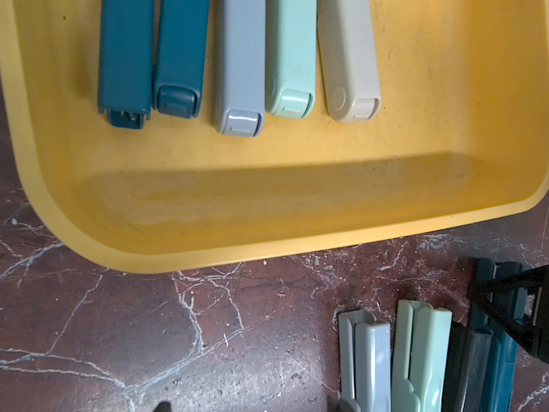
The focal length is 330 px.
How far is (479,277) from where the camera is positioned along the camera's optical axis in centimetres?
32.7

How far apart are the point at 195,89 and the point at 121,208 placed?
8.0 cm

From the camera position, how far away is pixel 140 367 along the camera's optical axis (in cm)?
19.9

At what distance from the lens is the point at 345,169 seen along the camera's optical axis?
270 mm

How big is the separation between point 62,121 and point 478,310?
0.366m

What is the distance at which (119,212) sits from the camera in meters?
0.193

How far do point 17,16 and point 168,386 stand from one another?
0.660 feet

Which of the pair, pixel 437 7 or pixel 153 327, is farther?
pixel 437 7

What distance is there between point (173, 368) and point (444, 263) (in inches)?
10.04

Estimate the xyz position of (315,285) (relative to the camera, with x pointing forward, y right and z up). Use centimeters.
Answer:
(25.7, 3.1, -5.9)

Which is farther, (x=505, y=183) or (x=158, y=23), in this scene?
(x=505, y=183)

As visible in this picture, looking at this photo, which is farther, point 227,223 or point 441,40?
point 441,40

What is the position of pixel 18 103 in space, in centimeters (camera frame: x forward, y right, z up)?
(12.2, -10.0, 3.7)

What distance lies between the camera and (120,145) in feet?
0.657

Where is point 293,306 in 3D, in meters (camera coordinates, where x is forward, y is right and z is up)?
(0.247, 0.014, -0.072)

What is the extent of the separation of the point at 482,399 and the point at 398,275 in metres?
0.129

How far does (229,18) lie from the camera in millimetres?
198

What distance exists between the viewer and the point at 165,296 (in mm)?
208

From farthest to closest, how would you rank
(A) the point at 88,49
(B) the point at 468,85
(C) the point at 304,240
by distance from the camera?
(B) the point at 468,85
(A) the point at 88,49
(C) the point at 304,240

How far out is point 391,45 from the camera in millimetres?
296

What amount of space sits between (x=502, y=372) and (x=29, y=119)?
15.00 inches

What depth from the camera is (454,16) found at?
323 millimetres

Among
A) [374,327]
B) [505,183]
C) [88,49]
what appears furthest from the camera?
[505,183]
